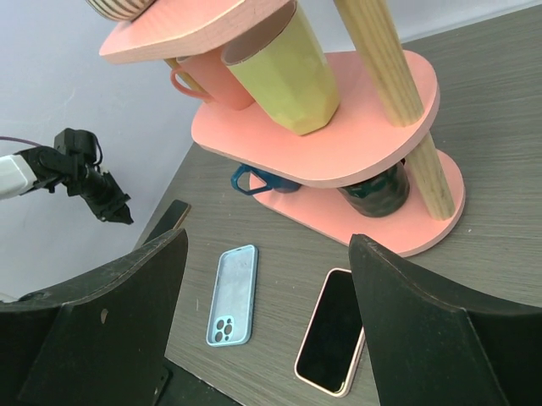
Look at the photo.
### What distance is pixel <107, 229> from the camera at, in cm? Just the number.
83.1

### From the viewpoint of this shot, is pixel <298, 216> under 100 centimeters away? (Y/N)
Y

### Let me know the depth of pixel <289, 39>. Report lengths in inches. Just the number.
10.6

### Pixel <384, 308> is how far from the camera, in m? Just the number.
0.105

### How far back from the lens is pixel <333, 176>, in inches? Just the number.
12.0

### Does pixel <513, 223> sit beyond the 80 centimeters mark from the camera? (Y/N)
N

